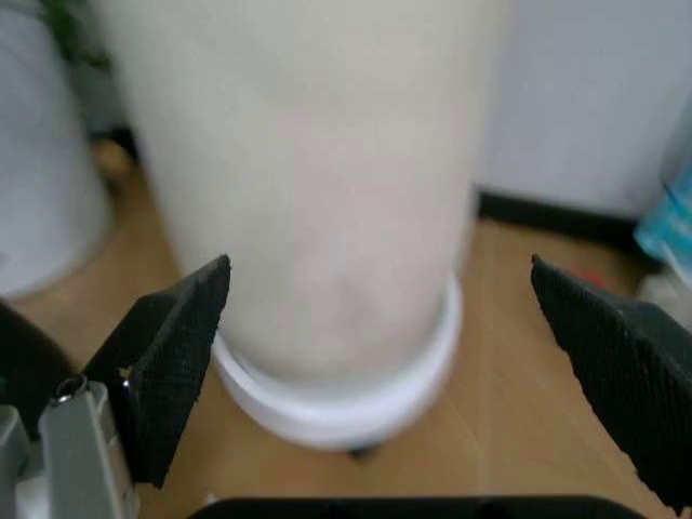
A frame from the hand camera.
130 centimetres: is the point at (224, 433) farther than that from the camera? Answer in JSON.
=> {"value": false}
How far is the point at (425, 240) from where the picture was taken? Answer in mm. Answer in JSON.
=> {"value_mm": 302}
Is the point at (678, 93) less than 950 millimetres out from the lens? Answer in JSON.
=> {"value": true}
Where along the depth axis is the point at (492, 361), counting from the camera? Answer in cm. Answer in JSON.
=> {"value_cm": 59.6}
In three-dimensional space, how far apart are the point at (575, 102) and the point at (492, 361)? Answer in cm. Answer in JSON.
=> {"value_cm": 39.1}
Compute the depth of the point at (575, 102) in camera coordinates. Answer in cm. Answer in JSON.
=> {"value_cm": 63.5}
